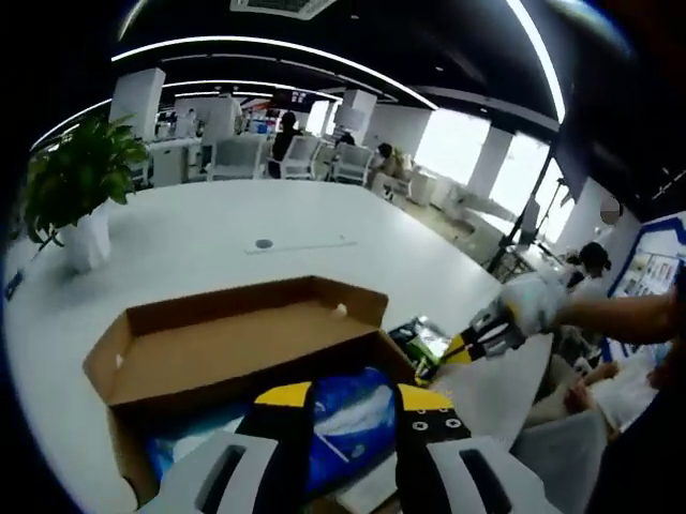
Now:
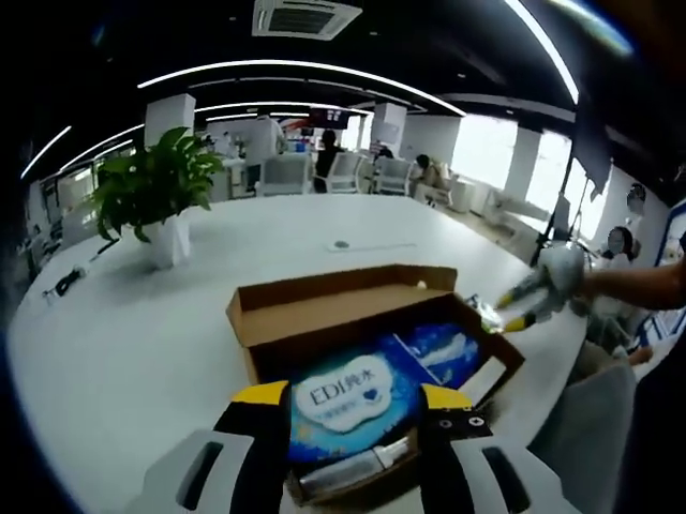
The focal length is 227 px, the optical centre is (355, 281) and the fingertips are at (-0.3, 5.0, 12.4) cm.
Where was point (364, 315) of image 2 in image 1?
[256, 368]
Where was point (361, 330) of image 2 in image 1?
[252, 381]
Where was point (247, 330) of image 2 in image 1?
[122, 374]
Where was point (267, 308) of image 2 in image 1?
[158, 335]
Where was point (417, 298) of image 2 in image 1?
[330, 339]
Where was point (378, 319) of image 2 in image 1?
[274, 369]
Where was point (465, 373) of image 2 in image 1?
[381, 449]
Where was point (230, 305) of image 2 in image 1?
[97, 347]
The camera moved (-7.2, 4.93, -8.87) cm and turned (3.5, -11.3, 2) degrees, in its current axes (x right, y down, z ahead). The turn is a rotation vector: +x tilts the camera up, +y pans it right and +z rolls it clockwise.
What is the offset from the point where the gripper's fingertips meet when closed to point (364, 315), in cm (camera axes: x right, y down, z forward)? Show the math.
Same point in image 1: (256, 368)
Lens distortion: too large to triangulate
Estimated depth ≈ 26.1 cm
Right of the camera = (x − centre x) × depth / focal length = (364 − 355) × 26.1 / 227 = 1.0 cm
Down from the camera = (y − centre y) × depth / focal length = (315 − 281) × 26.1 / 227 = 3.9 cm
From the fingertips = (right, down, depth) − fingertips = (1.0, 3.9, 26.1) − (-0.3, 5.0, 12.4) = (1.3, -1.1, 13.7) cm
Would the fingertips close on that exact spot? no
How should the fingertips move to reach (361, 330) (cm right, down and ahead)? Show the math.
Same point in image 1: (252, 381)
Lens distortion: too large to triangulate
Estimated depth ≈ 26.3 cm
Right of the camera = (x − centre x) × depth / focal length = (361 − 355) × 26.3 / 227 = 0.7 cm
Down from the camera = (y − centre y) × depth / focal length = (330 − 281) × 26.3 / 227 = 5.7 cm
From the fingertips = (right, down, depth) − fingertips = (0.7, 5.7, 26.3) − (-0.3, 5.0, 12.4) = (1.0, 0.7, 13.9) cm
Would the fingertips close on that exact spot? no
